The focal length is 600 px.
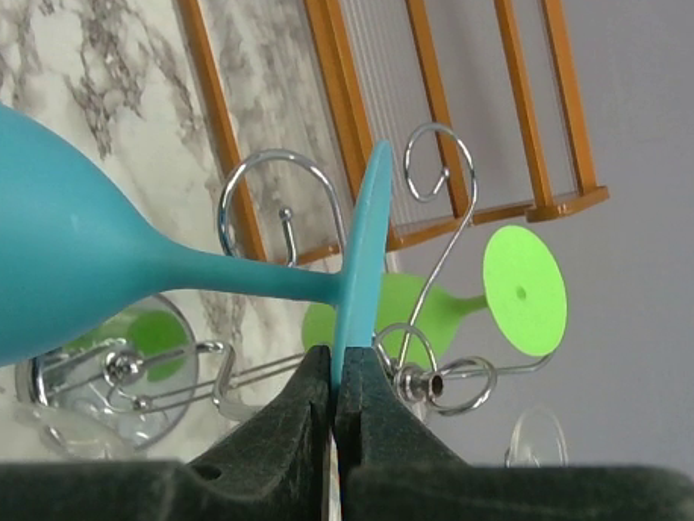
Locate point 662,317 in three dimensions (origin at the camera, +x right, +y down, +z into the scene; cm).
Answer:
(30.9, 5.5, 56.8)

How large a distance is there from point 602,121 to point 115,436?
531 mm

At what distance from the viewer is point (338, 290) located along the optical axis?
152 mm

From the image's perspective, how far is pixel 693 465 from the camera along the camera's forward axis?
56.2 cm

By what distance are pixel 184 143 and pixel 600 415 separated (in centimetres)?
51.1

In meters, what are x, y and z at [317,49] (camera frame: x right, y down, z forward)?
(-0.028, -0.206, 0.591)

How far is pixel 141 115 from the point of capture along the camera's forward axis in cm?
55.0

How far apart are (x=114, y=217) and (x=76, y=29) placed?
1.462 feet

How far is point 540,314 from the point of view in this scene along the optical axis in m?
0.336

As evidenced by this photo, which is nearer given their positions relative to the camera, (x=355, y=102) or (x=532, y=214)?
(x=532, y=214)

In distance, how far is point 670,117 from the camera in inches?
21.40

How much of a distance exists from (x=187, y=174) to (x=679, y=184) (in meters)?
0.463

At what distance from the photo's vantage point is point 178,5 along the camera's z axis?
58.8 cm

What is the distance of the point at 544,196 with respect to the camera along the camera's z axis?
0.457 meters

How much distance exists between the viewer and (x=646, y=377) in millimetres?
585

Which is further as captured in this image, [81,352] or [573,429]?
[573,429]

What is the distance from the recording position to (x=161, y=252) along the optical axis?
153 millimetres

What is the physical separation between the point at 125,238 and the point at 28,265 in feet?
0.073

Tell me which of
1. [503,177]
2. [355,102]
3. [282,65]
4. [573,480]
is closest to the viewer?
[573,480]

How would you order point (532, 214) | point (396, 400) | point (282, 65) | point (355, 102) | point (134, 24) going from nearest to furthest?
point (396, 400)
point (532, 214)
point (355, 102)
point (134, 24)
point (282, 65)

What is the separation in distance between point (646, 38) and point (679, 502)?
0.620m

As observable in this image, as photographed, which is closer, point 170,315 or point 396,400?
point 396,400

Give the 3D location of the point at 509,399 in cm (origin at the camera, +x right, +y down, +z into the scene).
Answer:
(19.3, 16.4, 69.5)
